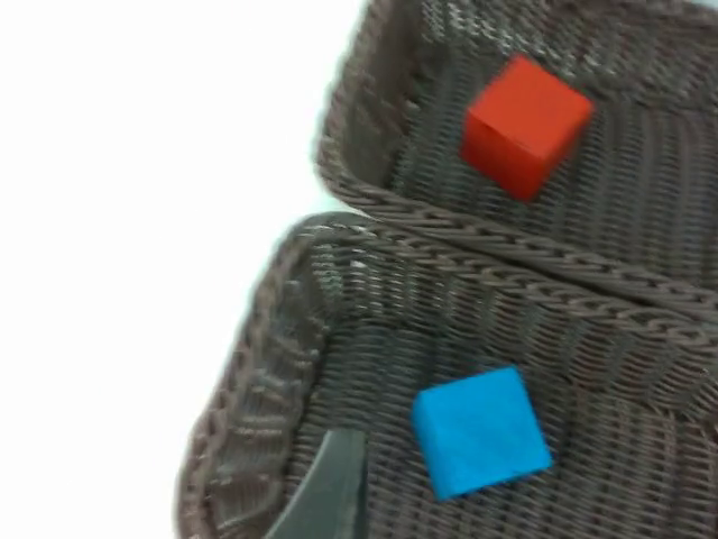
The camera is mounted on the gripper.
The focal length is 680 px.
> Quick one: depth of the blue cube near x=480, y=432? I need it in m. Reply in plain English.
Estimated at 0.326 metres.
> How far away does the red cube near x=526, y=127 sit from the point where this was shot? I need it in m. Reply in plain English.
Around 0.380 metres.
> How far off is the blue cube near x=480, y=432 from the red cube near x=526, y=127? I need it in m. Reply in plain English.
Around 0.171 metres, point to point.
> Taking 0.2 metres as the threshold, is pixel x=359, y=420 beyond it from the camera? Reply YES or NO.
YES
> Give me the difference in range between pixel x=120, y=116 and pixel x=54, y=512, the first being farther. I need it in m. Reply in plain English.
0.090 metres.
